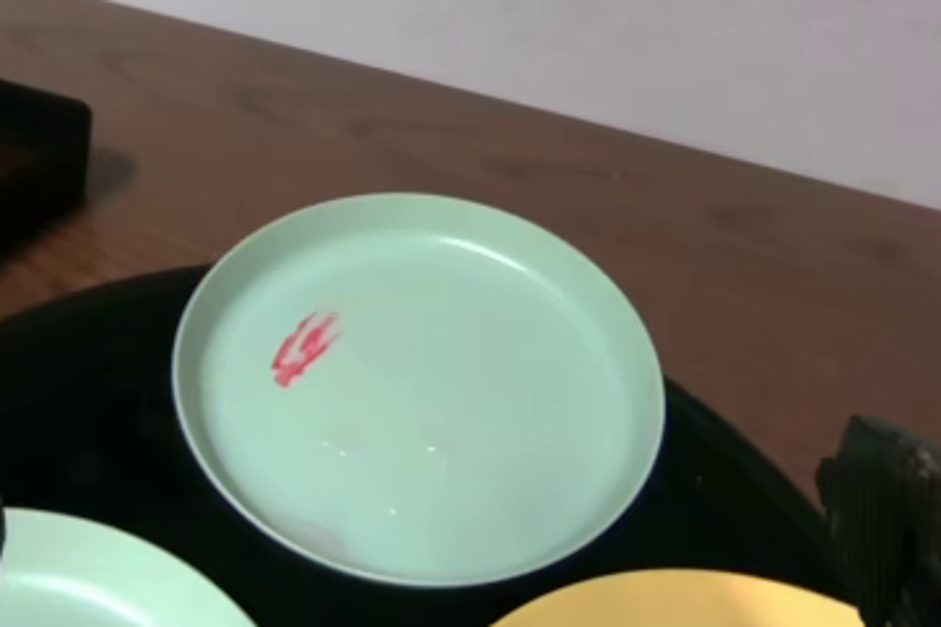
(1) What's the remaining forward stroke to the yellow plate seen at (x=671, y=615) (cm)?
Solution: about 10.5 centimeters
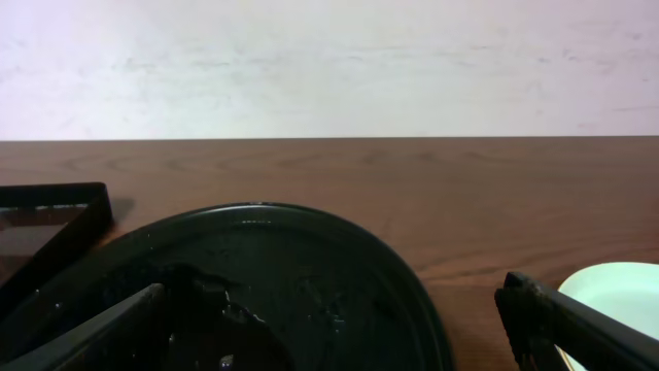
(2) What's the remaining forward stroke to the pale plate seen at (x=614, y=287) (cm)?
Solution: about 15.4 centimeters
